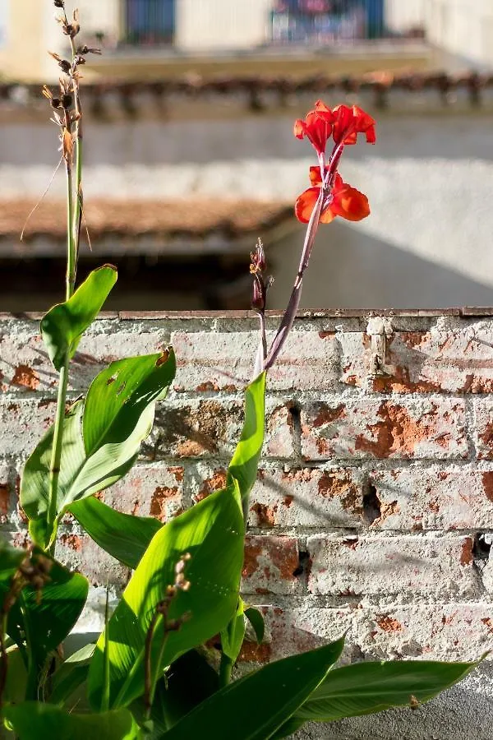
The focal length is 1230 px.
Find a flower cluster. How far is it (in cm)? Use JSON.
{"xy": [330, 178], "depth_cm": 184.1}
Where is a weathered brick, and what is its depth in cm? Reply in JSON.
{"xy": [392, 566], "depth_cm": 207.1}
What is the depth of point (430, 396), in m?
2.094
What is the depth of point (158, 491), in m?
2.101
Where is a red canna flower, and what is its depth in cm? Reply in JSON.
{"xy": [333, 201], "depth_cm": 186.3}
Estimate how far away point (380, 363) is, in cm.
209.8
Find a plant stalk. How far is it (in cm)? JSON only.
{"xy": [66, 360], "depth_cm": 179.4}
